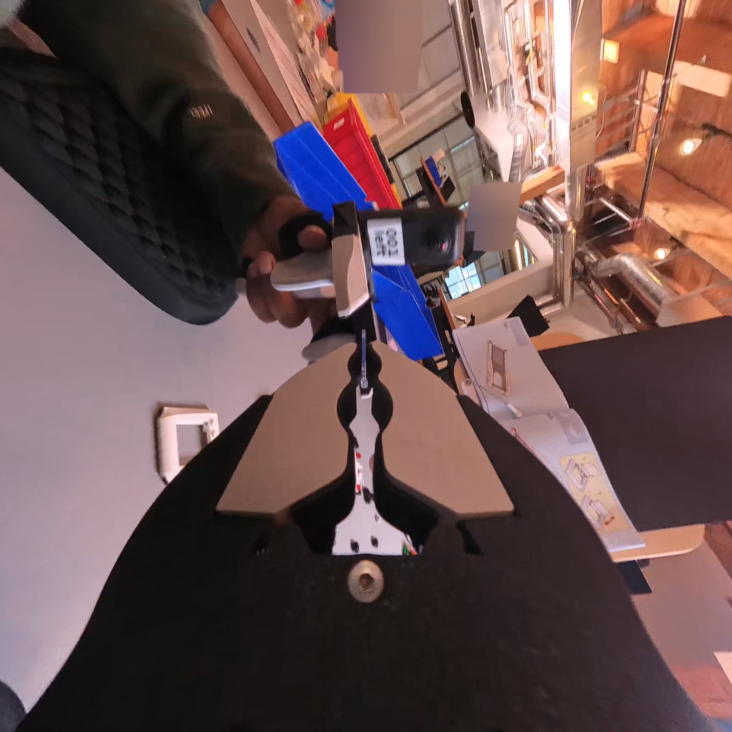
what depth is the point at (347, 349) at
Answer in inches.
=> 4.7 in
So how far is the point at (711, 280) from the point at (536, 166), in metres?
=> 2.928 m
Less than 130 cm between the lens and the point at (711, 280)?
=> no
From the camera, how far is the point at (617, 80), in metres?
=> 3.327 m
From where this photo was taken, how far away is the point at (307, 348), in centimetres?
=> 22.5 cm
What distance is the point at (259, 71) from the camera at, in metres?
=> 0.547 m
